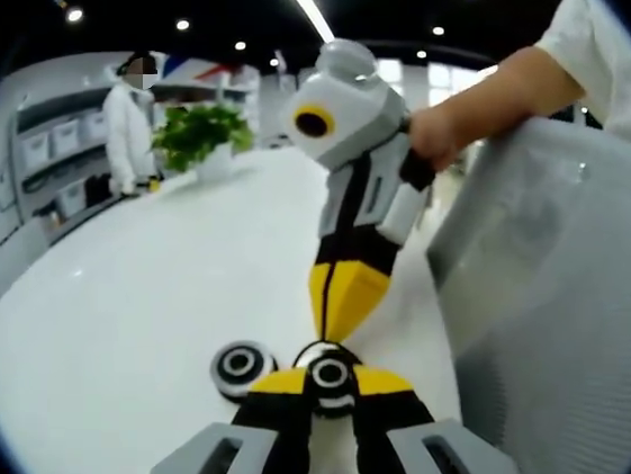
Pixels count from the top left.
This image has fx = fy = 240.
Query: how much further is the spot at column 236, row 97 than the potted plant @ column 203, row 132 from the cam
Result: 2.726 meters
Query: Distance of the spot at column 513, row 294 from the lens?
Result: 0.146 meters
Query: Is the distance from the camera to the spot at column 321, row 429 smaller than the distance from the camera to the spot at column 183, row 289?
Result: Yep
Query: Pick the nearer of the spot at column 321, row 410 and the spot at column 295, row 336.
Result: The spot at column 321, row 410
Query: Along the viewing direction, how far away is the spot at column 327, row 300?
Result: 0.131 meters
